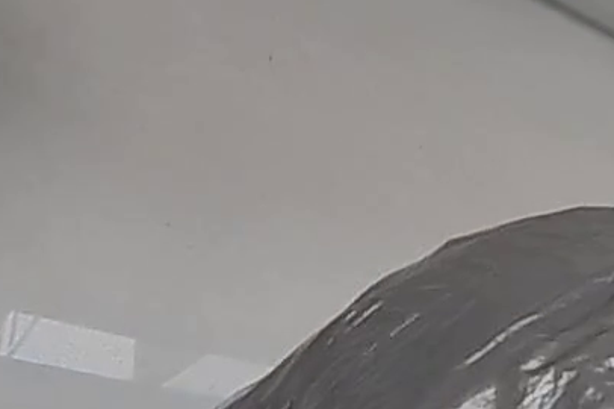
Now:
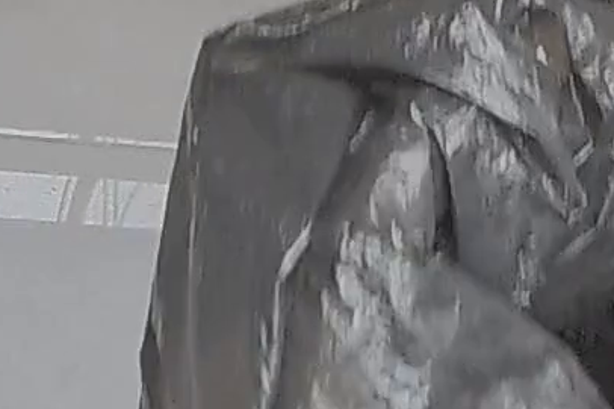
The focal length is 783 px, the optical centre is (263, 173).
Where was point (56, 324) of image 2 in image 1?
out of view
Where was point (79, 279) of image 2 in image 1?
out of view
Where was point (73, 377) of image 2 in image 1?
out of view
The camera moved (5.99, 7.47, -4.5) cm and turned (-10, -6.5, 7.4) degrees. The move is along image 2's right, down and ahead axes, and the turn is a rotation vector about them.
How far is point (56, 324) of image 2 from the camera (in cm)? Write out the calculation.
Match in image 1: out of view, so can't triangulate
Depth ≈ 35.3 cm
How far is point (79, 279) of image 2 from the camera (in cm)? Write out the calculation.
Match in image 1: out of view, so can't triangulate
Depth ≈ 36.5 cm
